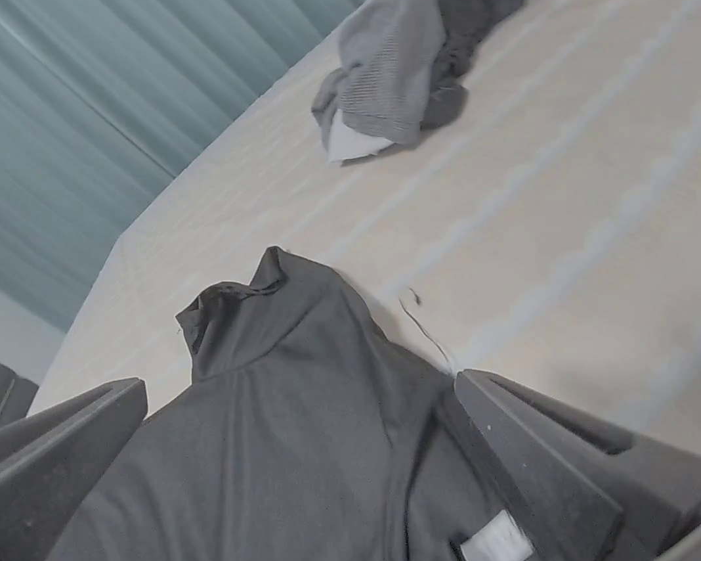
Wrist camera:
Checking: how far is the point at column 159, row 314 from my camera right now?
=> 49 cm
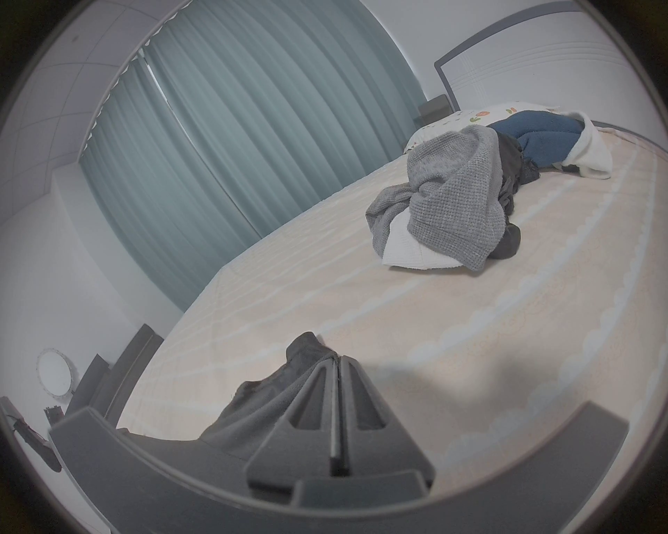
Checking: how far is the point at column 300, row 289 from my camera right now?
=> 32 cm
